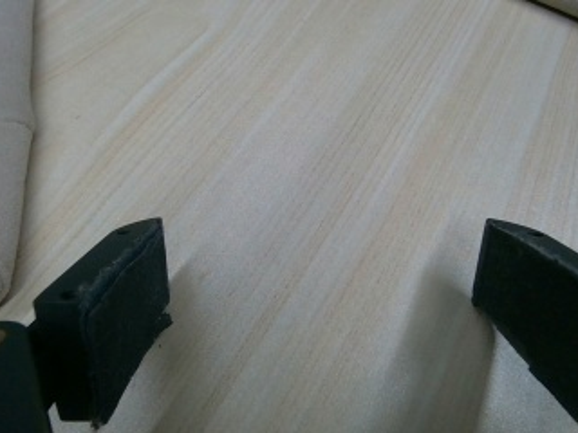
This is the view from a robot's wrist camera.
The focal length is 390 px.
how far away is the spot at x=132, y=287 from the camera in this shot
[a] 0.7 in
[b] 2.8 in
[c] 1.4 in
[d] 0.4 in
b
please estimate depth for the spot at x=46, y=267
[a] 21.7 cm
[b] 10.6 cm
b
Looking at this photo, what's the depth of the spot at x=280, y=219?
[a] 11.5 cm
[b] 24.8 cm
a
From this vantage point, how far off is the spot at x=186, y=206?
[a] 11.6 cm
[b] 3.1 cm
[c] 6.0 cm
a
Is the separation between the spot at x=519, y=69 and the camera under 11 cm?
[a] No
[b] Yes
a
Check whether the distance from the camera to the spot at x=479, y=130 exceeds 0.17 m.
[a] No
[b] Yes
a
